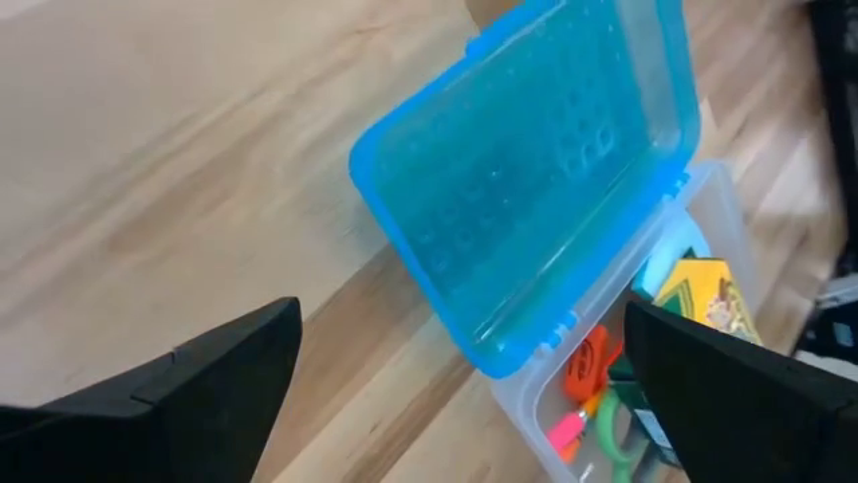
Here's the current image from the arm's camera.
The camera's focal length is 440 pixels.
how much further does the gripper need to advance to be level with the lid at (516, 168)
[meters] around 0.144 m
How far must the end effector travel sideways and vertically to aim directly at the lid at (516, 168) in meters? 0.036 m right, 0.014 m up
